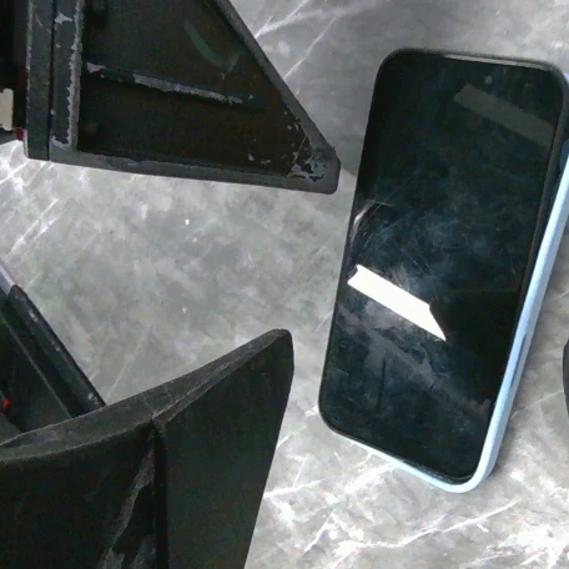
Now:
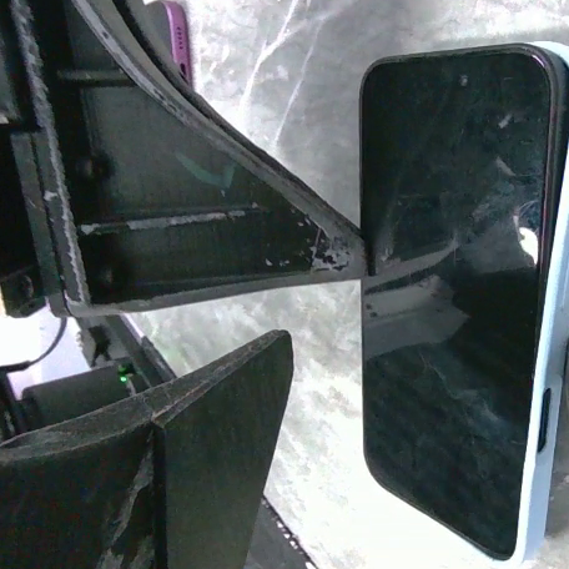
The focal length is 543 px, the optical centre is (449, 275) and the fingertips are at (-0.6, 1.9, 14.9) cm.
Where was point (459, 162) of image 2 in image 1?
[472, 147]
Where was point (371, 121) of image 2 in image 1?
[385, 97]
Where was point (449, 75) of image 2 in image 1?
[473, 73]
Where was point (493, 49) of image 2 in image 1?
[516, 62]
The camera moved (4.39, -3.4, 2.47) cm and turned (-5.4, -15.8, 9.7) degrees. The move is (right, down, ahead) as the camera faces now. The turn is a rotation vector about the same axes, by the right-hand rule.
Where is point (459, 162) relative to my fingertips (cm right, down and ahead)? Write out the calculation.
Same point in image 1: (472, 147)
Lens distortion: small
Without the rotation = (472, 147) rotated by (5.4, 15.8, -9.7) degrees = (601, 69)
Parallax in x = 601 - 459 = 142 px
Pixels from centre = 601 - 449 = 152 px
Depth = (focal length * move right - pixels from centre * move ahead) / parallax = (543 * 4.39 - 152 * 2.47) / 142 = (2383.77 - 375.44) / 142 = 2008.33 / 142 = 14.1 cm
Right of the camera = (x - centre x) * depth / focal length = (459 - 449) * 14.1 / 543 = 0.3 cm
Down from the camera = (y - centre y) * depth / focal length = (162 - 275) * 14.1 / 543 = -2.9 cm
From the fingertips = (right, down, depth) - fingertips = (0.3, -2.9, 14.1) - (-0.6, 1.9, 14.9) = (0.9, -4.8, -0.8) cm
Is that point where the fingertips would close? no
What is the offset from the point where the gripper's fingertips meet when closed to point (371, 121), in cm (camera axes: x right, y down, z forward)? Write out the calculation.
Same point in image 1: (385, 97)
Lens distortion: small
Without the rotation = (385, 97) rotated by (5.4, 15.8, -9.7) degrees = (501, 40)
Parallax in x = 501 - 371 = 130 px
Pixels from centre = 501 - 449 = 52 px
Depth = (focal length * move right - pixels from centre * move ahead) / parallax = (543 * 4.39 - 52 * 2.47) / 130 = (2383.77 - 128.44) / 130 = 2255.33 / 130 = 17.3 cm
Right of the camera = (x - centre x) * depth / focal length = (371 - 449) * 17.3 / 543 = -2.5 cm
Down from the camera = (y - centre y) * depth / focal length = (121 - 275) * 17.3 / 543 = -4.9 cm
From the fingertips = (right, down, depth) - fingertips = (-2.5, -4.9, 17.3) - (-0.6, 1.9, 14.9) = (-1.9, -6.8, 2.4) cm
Is that point where the fingertips would close? no
